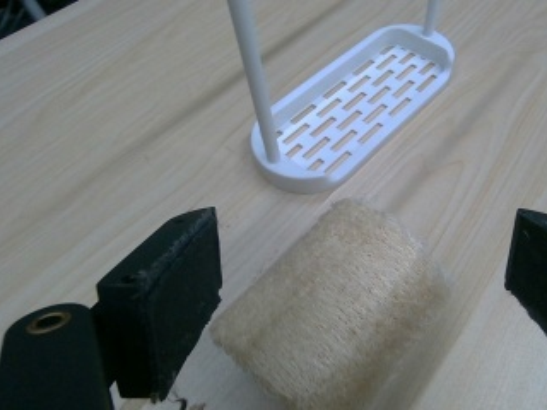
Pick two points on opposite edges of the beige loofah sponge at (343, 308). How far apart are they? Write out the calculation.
True size: about 7.0 cm
Edges: (265, 387), (413, 239)
Apparent size = sqrt((413 - 265)^2 + (387 - 239)^2) = 209 px
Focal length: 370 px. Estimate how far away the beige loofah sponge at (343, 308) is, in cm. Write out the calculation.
Distance from the camera = focal length * true size / apparent size = 370 * 7.0 / 209 = 12.4 cm
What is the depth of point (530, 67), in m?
0.274
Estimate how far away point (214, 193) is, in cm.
22.0
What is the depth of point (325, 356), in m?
0.118
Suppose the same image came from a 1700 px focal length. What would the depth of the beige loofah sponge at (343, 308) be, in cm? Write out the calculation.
Distance from the camera = focal length * true size / apparent size = 1700 * 7.0 / 209 = 56.9 cm
